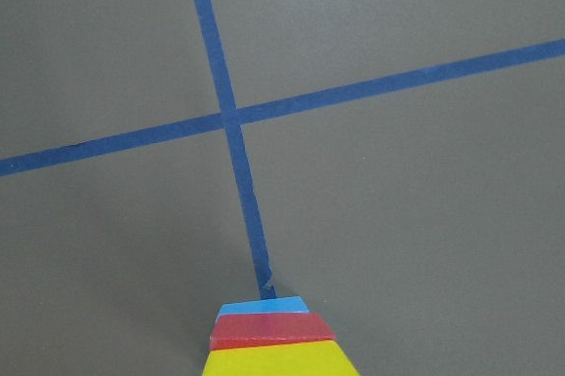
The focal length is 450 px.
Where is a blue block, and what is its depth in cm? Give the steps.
Pixel: (288, 304)
Edge pixels: (221, 309), (305, 304)
Apparent span = √((305 - 221)² + (309 - 304)²) = 84 px
Actual span ≈ 4.9 cm
Depth = focal length · actual span / apparent span = 450 · 4.9 / 84 = 26.2 cm
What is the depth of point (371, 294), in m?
0.276
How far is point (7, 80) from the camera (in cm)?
27.8
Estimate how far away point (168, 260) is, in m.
0.277
